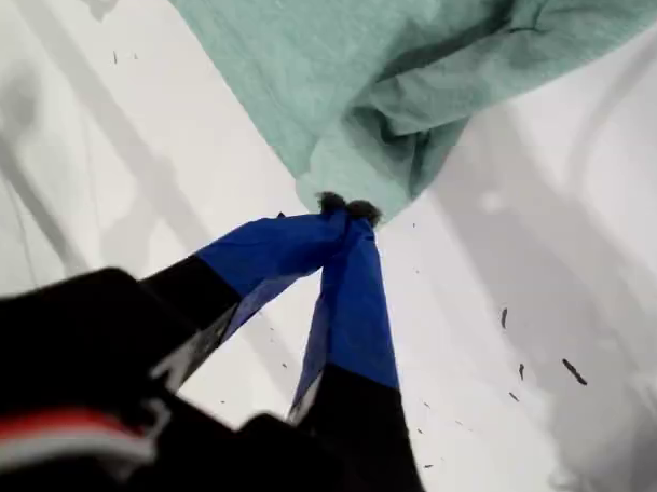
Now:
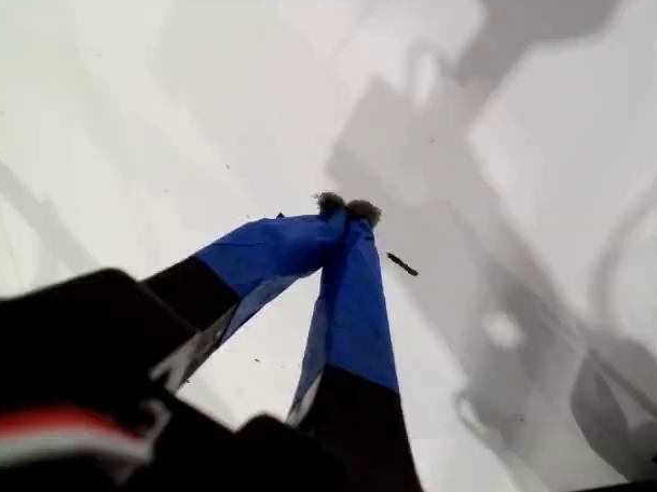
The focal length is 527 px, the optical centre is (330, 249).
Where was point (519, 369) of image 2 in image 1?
[653, 474]
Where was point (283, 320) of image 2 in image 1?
[429, 364]
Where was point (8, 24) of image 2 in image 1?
out of view
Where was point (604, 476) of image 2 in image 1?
out of view
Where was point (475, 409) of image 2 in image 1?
[596, 486]
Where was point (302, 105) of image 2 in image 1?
[541, 212]
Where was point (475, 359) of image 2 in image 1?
[616, 455]
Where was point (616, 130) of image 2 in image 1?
out of view
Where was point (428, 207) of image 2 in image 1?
[634, 340]
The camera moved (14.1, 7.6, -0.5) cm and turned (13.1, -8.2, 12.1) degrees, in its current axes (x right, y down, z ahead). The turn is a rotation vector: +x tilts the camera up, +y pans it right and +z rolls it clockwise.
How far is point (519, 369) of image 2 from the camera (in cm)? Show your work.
In image 1: (653, 474)
Lens distortion: small
Without the rotation = (653, 474) rotated by (-13.1, 8.2, -12.1) degrees = (889, 568)
Shift in x = 889 - 519 = 370 px
Pixels from centre = 889 - 330 = 559 px
Depth = (focal length * move right - pixels from centre * move ahead) / shift = (527 * 14.1 - 559 * (-0.5)) / 370 = (7430.7 - (-279.5)) / 370 = 7710.2 / 370 = 20.8 cm
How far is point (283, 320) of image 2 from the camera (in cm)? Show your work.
In image 1: (429, 364)
Lens distortion: small
Without the rotation = (429, 364) rotated by (-13.1, 8.2, -12.1) degrees = (560, 471)
Shift in x = 560 - 283 = 277 px
Pixels from centre = 560 - 330 = 230 px
Depth = (focal length * move right - pixels from centre * move ahead) / shift = (527 * 14.1 - 230 * (-0.5)) / 277 = (7430.7 - (-115)) / 277 = 7545.7 / 277 = 27.2 cm
